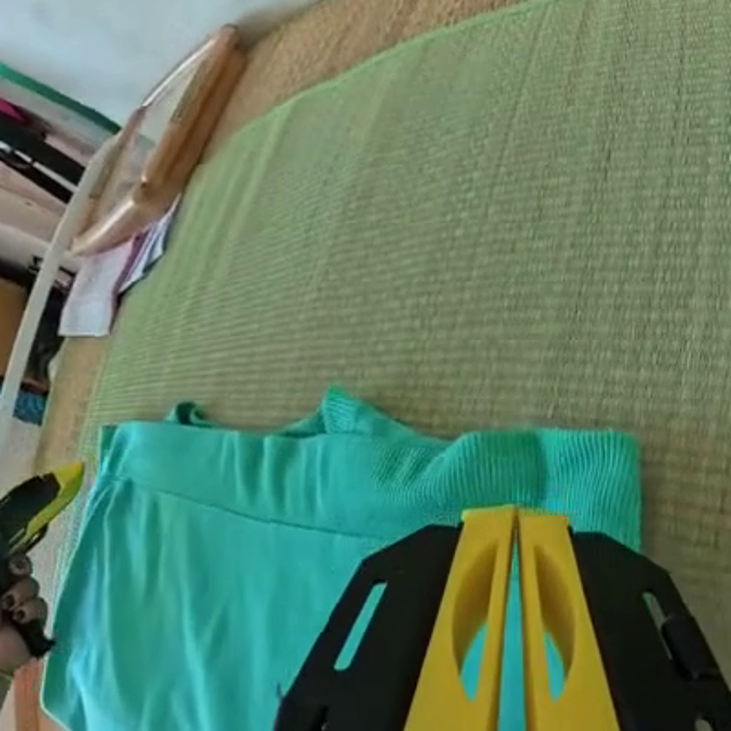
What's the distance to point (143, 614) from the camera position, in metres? Maybe 0.45 metres.
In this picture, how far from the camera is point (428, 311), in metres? Roughly 0.35 metres from the viewpoint.
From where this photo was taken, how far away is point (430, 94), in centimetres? Around 45 centimetres.
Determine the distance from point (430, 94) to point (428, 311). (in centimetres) About 24 centimetres, straight-line.
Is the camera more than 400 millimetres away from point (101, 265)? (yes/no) yes
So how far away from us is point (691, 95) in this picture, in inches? Roughly 11 inches.
